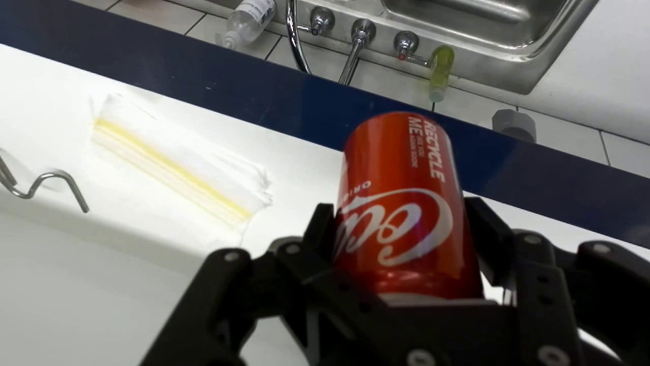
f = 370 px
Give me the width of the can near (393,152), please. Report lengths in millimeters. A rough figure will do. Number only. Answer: 52
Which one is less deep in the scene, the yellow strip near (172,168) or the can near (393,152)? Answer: can
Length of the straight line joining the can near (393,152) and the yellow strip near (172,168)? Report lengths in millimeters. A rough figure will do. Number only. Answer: 231
